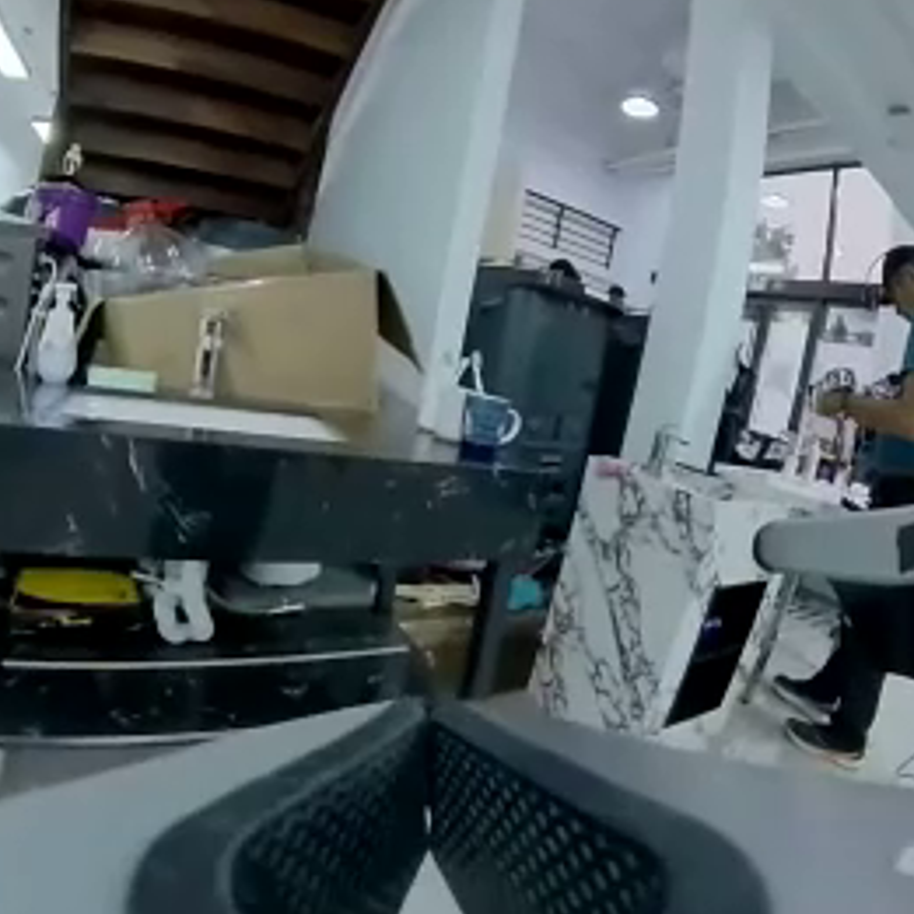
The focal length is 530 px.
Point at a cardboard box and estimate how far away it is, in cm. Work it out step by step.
Pixel: (309, 316)
Opposite edges: (103, 309), (407, 336)
Size in the image = √((407 − 103)² + (336 − 309)²) = 305 px
Actual size ≈ 64.9 cm
Depth = focal length × actual size / size in the image = 530 × 64.9 / 305 = 112.8 cm
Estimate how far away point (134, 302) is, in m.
0.94
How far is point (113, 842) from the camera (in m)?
0.05
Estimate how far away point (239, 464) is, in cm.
60.6
